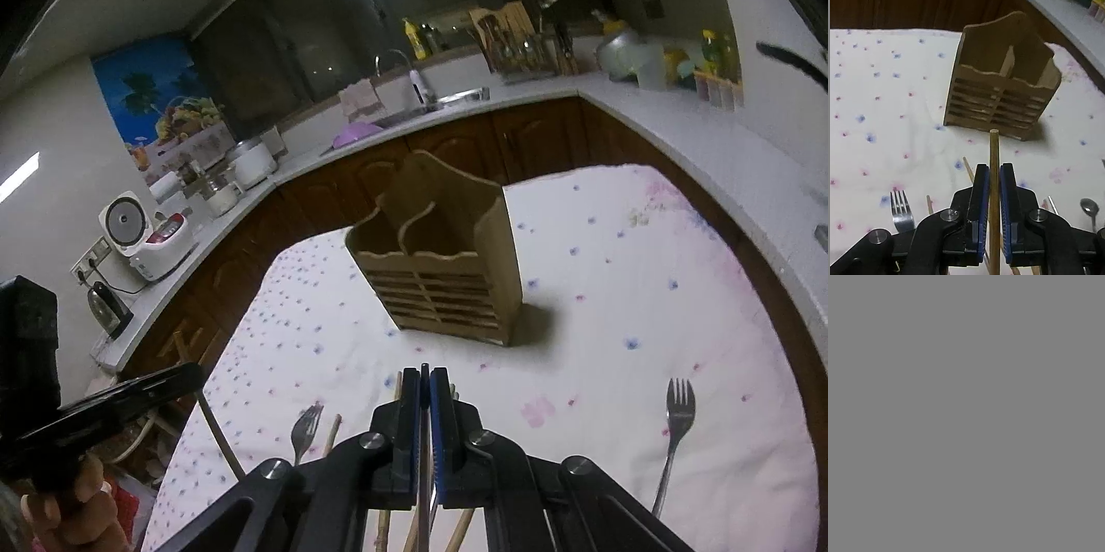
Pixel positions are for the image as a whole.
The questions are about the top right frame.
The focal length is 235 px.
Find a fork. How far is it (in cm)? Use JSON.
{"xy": [900, 209], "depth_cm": 25.0}
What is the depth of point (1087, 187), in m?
0.359
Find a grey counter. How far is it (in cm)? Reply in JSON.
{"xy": [1098, 44], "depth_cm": 75.2}
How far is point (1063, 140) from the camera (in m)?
0.424
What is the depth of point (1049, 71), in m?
0.346
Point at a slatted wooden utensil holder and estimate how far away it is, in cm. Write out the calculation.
Position in the image: (1003, 89)
Edges: (954, 62), (1060, 83)
Span in the image = √((1060 - 954)² + (83 - 62)²) = 108 px
Real span ≈ 14.7 cm
Depth = focal length · real span / span in the image = 235 · 14.7 / 108 = 32.0 cm
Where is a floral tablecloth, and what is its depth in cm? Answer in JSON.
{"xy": [832, 127], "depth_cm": 29.3}
